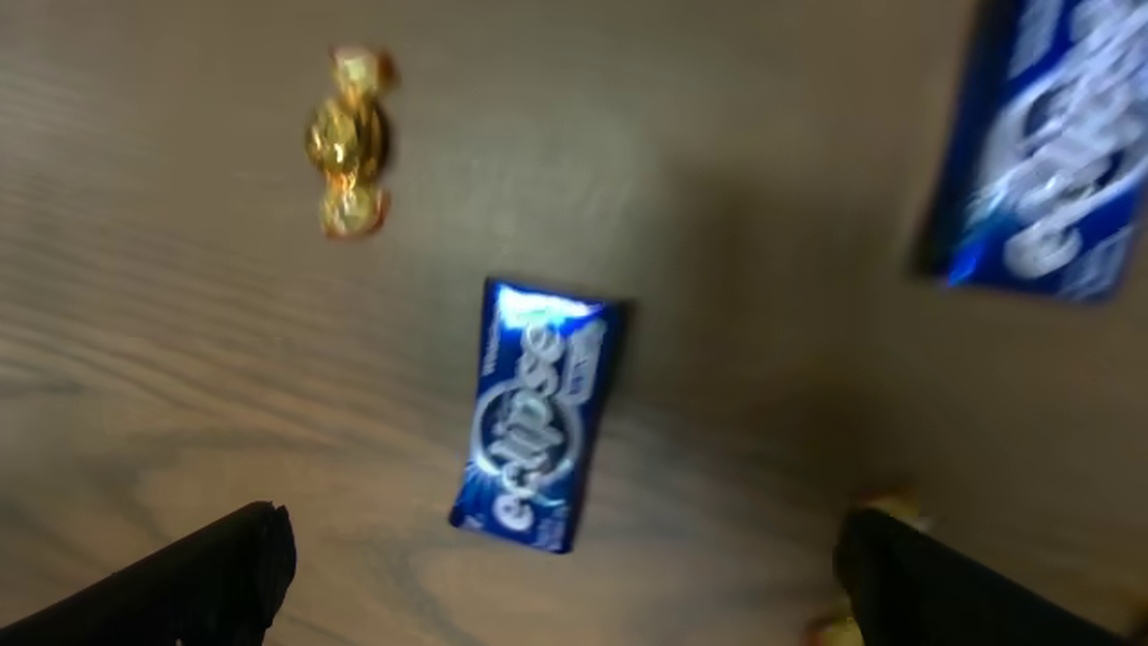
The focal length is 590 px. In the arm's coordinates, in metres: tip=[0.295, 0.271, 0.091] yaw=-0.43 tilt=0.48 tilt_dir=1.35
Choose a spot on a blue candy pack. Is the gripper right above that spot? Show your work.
Blue candy pack: pixel (535, 413)
Spot straight below the gripper: (633, 374)
Offset right in the picture ≈ -0.030 m
Offset up in the picture ≈ -0.011 m
Picture right, in the arm's axes = (cos(yaw), sin(yaw)) = (cos(-0.43), sin(-0.43)) = (0.909, -0.417)
Picture up, in the arm's axes = (-sin(yaw), cos(yaw)) = (0.417, 0.909)
Move = offset right × picture right + offset up × picture up = -0.030 × (0.909, -0.417) + (-0.011) × (0.417, 0.909) = (-0.032, 0.003) m
Target = tip + move = (0.295, 0.271) + (-0.032, 0.003) = (0.263, 0.274) m
Distance to move = √((-0.032)² + 0.003²) = 0.032 m
Lined up (within 0.02 m)? 0.032 ≥ 0.02, so no
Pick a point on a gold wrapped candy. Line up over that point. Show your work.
Gold wrapped candy: pixel (345, 144)
Spot straight below the gripper: (633, 374)
Offset right in the picture ≈ -0.094 m
Offset up in the picture ≈ 0.078 m
Picture right, in the arm's axes = (cos(yaw), sin(yaw)) = (cos(-0.43), sin(-0.43)) = (0.909, -0.417)
Picture up, in the arm's axes = (-sin(yaw), cos(yaw)) = (0.417, 0.909)
Move = offset right × picture right + offset up × picture up = -0.094 × (0.909, -0.417) + 0.078 × (0.417, 0.909) = (-0.053, 0.110) m
Target = tip + move = (0.295, 0.271) + (-0.053, 0.110) = (0.242, 0.381) m
Distance to move = √((-0.053)² + 0.110²) = 0.122 m
Lined up already (within 0.02 m)? 0.122 ≥ 0.02, so no
